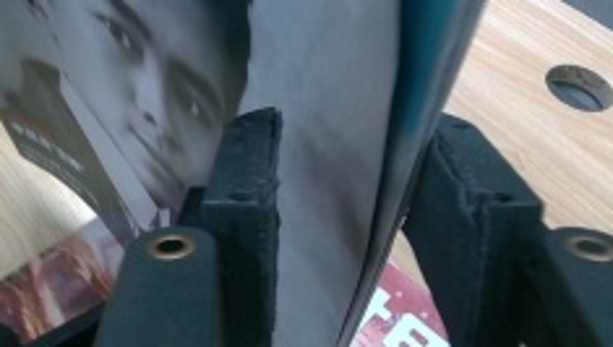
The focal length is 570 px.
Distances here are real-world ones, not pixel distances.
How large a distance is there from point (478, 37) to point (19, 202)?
34.3 centimetres

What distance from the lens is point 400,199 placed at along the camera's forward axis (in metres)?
0.090

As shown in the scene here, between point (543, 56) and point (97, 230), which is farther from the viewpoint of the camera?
point (543, 56)

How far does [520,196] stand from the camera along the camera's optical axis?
7.6 centimetres

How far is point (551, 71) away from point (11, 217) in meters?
0.378

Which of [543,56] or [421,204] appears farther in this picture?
[543,56]

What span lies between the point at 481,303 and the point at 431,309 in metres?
0.192

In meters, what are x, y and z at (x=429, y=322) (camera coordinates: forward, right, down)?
(0.259, 0.054, 0.065)

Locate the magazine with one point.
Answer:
[293, 69]

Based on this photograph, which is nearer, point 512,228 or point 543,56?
point 512,228

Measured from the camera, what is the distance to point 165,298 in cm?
6.2

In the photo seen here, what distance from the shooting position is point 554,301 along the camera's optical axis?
66 mm

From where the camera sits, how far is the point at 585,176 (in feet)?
1.187

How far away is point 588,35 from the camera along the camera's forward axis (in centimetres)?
45.1

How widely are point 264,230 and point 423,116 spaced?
0.032 meters

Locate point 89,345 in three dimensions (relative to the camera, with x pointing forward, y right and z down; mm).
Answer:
(70, -26, 21)

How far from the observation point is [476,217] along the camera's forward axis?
7.7 cm

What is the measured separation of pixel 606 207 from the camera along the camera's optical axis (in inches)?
13.70
